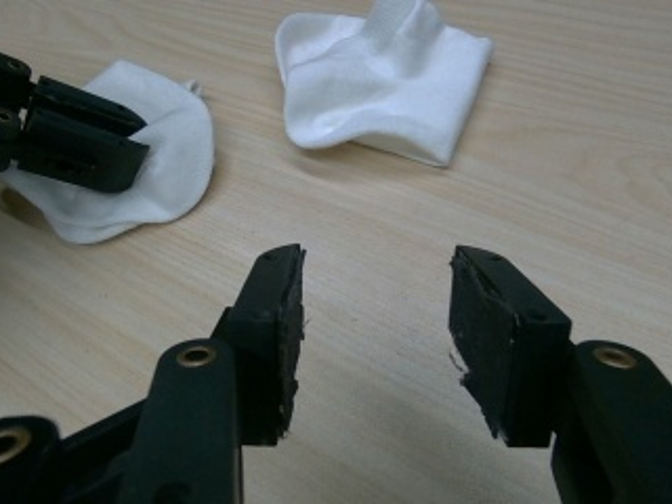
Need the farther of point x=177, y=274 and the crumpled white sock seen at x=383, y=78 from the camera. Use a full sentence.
Comparing point x=177, y=274 with the crumpled white sock seen at x=383, y=78, the object at greater depth is the crumpled white sock seen at x=383, y=78.

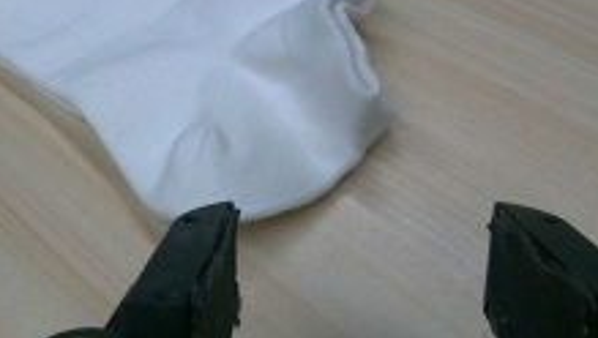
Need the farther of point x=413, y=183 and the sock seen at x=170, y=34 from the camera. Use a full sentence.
Comparing point x=413, y=183 with the sock seen at x=170, y=34, the object at greater depth is the sock seen at x=170, y=34.

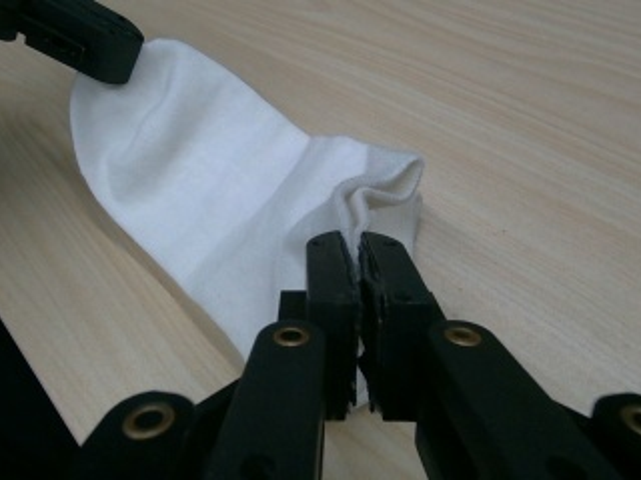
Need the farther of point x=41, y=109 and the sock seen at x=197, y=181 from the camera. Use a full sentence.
Comparing point x=41, y=109 with the sock seen at x=197, y=181, the object at greater depth is point x=41, y=109.

